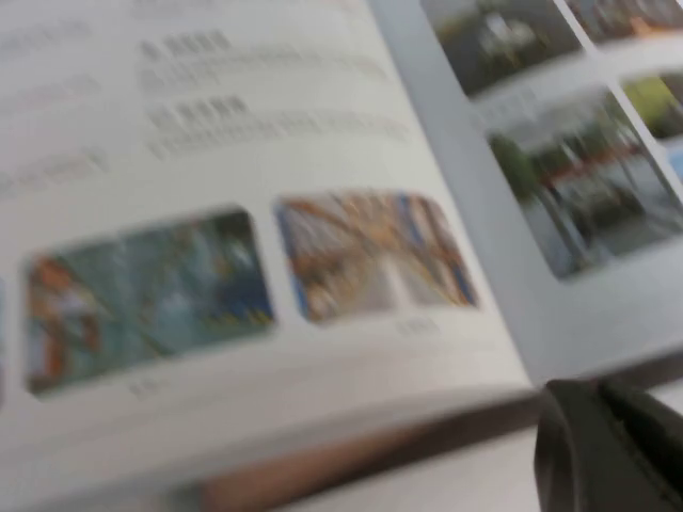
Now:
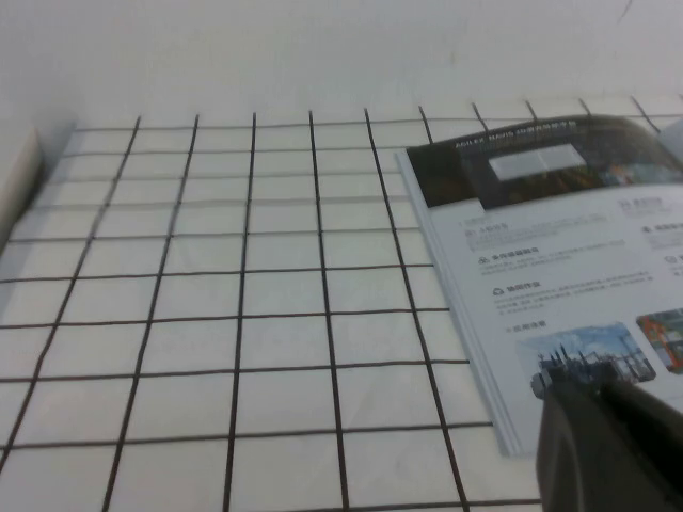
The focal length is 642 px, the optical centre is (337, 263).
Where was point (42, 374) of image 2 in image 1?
out of view
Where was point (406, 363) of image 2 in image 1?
out of view
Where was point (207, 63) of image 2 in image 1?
out of view
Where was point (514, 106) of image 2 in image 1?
out of view
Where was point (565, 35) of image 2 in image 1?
out of view
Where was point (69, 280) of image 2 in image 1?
out of view
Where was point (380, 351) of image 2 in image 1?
out of view
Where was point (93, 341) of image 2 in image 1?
out of view
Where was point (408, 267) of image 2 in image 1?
out of view
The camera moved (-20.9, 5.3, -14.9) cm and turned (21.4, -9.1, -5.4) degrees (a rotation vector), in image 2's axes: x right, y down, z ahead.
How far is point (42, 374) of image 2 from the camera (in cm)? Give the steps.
Same point in image 1: out of view, so can't triangulate
Estimated depth: about 33.6 cm
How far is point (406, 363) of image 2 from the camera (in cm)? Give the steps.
Same point in image 1: out of view, so can't triangulate
Estimated depth: about 34.6 cm
